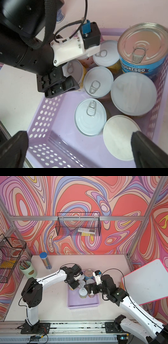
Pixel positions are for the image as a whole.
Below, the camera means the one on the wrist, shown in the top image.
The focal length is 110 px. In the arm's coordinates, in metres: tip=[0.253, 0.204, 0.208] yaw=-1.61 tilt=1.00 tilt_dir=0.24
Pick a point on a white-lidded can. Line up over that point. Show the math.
White-lidded can: at (121, 137)
Spot straight below the gripper: (108, 137)
Offset right in the image ~ 0.022 m
Offset up in the image ~ 0.001 m
Image right, in the arm's axes = (cos(yaw), sin(yaw)) = (cos(-1.61), sin(-1.61)) = (-0.039, -0.999)
Image up, in the arm's axes = (-sin(yaw), cos(yaw)) = (0.999, -0.039)
Move = offset right * image right + offset up * image up = 0.022 * (-0.039, -0.999) + 0.001 * (0.999, -0.039) = (0.000, -0.022) m
Goal = tip + move = (0.253, 0.204) + (0.000, -0.022) = (0.253, 0.182) m
Distance to move = sqrt(0.000**2 + (-0.022)**2) = 0.022 m
Lined up already (within 0.02 m)? 0.022 >= 0.02, so no
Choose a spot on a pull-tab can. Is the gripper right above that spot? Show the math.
Pull-tab can: at (90, 116)
Spot straight below the gripper: (108, 137)
Offset right in the image ~ -0.039 m
Offset up in the image ~ 0.037 m
Image right, in the arm's axes = (cos(yaw), sin(yaw)) = (cos(-1.61), sin(-1.61)) = (-0.039, -0.999)
Image up, in the arm's axes = (-sin(yaw), cos(yaw)) = (0.999, -0.039)
Move = offset right * image right + offset up * image up = -0.039 * (-0.039, -0.999) + 0.037 * (0.999, -0.039) = (0.038, 0.038) m
Goal = tip + move = (0.253, 0.204) + (0.038, 0.038) = (0.291, 0.242) m
Distance to move = sqrt(0.038**2 + 0.038**2) = 0.054 m
Lined up (within 0.02 m)? 0.054 >= 0.02, so no
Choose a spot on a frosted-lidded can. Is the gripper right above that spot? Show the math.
Frosted-lidded can: at (134, 93)
Spot straight below the gripper: (108, 137)
Offset right in the image ~ 0.056 m
Offset up in the image ~ 0.066 m
Image right, in the arm's axes = (cos(yaw), sin(yaw)) = (cos(-1.61), sin(-1.61)) = (-0.039, -0.999)
Image up, in the arm's axes = (-sin(yaw), cos(yaw)) = (0.999, -0.039)
Move = offset right * image right + offset up * image up = 0.056 * (-0.039, -0.999) + 0.066 * (0.999, -0.039) = (0.064, -0.059) m
Goal = tip + move = (0.253, 0.204) + (0.064, -0.059) = (0.317, 0.145) m
Distance to move = sqrt(0.064**2 + (-0.059)**2) = 0.087 m
Lined up (within 0.02 m)? 0.087 >= 0.02, so no
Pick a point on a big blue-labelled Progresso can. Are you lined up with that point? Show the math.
Big blue-labelled Progresso can: at (144, 47)
Spot straight below the gripper: (108, 137)
Offset right in the image ~ 0.088 m
Offset up in the image ~ 0.137 m
Image right, in the arm's axes = (cos(yaw), sin(yaw)) = (cos(-1.61), sin(-1.61)) = (-0.039, -0.999)
Image up, in the arm's axes = (-sin(yaw), cos(yaw)) = (0.999, -0.039)
Move = offset right * image right + offset up * image up = 0.088 * (-0.039, -0.999) + 0.137 * (0.999, -0.039) = (0.133, -0.093) m
Goal = tip + move = (0.253, 0.204) + (0.133, -0.093) = (0.386, 0.111) m
Distance to move = sqrt(0.133**2 + (-0.093)**2) = 0.162 m
Lined up (within 0.02 m)? 0.162 >= 0.02, so no
